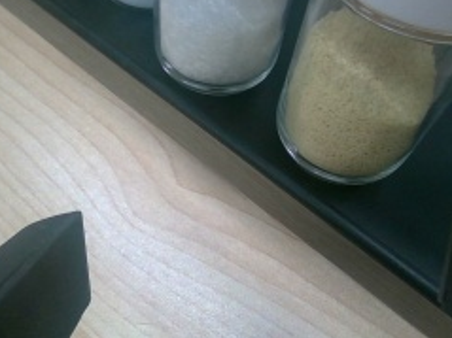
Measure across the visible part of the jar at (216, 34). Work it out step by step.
Real size: about 4.9 cm
Endpoints: (156, 34), (280, 34)
Apparent size = 280 - 156 = 124 px
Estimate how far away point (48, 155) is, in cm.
17.3
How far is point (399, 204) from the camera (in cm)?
16.4
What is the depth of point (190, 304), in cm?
14.8
